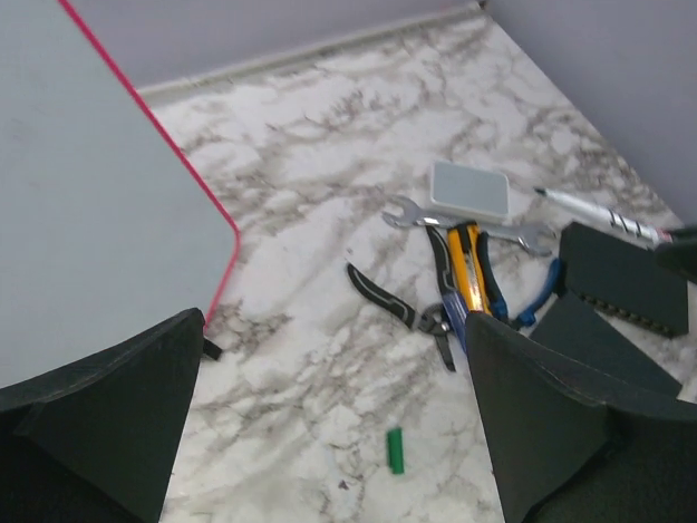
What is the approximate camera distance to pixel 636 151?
2.150 ft

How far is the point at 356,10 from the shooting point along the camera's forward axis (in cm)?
65.8

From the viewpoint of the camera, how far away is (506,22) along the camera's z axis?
0.768 meters

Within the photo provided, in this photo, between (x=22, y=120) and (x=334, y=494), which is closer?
(x=22, y=120)

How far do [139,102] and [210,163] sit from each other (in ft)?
0.694

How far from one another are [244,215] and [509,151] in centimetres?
38.2

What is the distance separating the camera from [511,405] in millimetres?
107

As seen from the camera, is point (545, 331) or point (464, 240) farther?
point (464, 240)

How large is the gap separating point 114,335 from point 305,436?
0.197m

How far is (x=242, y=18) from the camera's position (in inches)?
22.51

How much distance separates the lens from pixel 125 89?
1.015 ft

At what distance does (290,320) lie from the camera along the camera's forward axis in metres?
0.464

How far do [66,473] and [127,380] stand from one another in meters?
0.023

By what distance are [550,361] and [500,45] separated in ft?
2.511

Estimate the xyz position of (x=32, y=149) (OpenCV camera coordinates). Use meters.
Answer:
(-0.183, -0.065, 0.254)

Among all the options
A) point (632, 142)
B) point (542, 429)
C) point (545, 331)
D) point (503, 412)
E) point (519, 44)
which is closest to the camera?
point (542, 429)

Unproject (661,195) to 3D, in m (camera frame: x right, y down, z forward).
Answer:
(0.467, -0.098, 0.639)

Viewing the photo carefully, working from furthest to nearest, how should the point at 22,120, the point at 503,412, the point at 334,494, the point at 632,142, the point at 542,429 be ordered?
the point at 632,142 → the point at 334,494 → the point at 22,120 → the point at 503,412 → the point at 542,429

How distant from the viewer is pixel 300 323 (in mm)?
464

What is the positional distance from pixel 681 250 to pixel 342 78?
51.4 cm

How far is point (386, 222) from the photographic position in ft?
1.757

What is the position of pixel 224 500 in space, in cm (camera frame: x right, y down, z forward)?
(-11.0, 21.2, 38.4)

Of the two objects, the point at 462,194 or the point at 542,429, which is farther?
the point at 462,194
